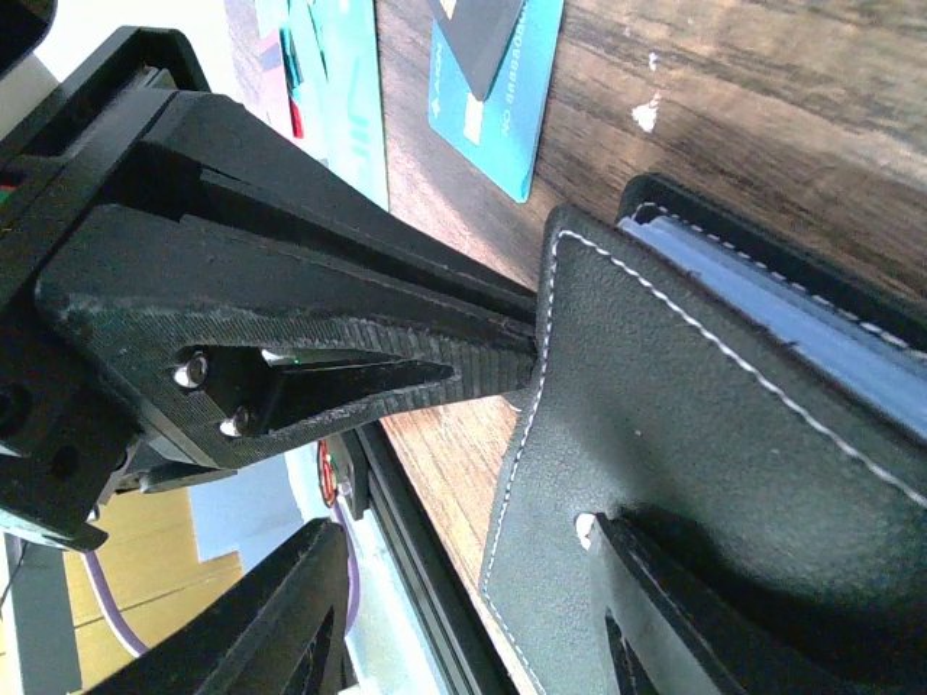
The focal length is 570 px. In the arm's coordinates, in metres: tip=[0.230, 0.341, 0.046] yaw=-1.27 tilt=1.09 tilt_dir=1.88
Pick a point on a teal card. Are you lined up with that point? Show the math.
Teal card: at (494, 131)
Where the gripper would land if lowered vertically: (564, 514)
Offset right in the picture ≈ -0.057 m
Offset up in the picture ≈ 0.062 m
Picture right, in the arm's axes = (cos(yaw), sin(yaw)) = (cos(-1.27), sin(-1.27)) = (0.296, -0.955)
Picture up, in the arm's axes = (-sin(yaw), cos(yaw)) = (0.955, 0.296)
Move = offset right · picture right + offset up · picture up = -0.057 · (0.296, -0.955) + 0.062 · (0.955, 0.296) = (0.042, 0.073) m
Goal = tip + move = (0.230, 0.341) + (0.042, 0.073) = (0.272, 0.414) m
Distance to move = √(0.042² + 0.073²) = 0.084 m
Lined up (within 0.02 m)? 0.084 ≥ 0.02, so no
